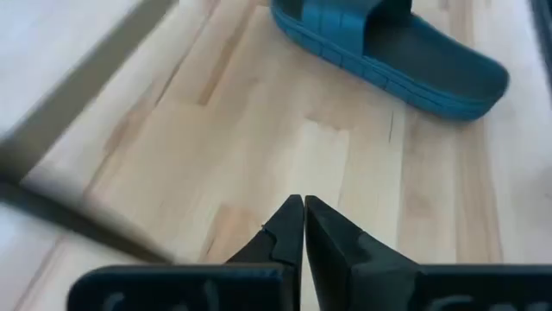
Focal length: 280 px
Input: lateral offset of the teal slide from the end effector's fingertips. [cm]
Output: Right by 4.4cm.
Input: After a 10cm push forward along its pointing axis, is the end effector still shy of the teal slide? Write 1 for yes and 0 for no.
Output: 1
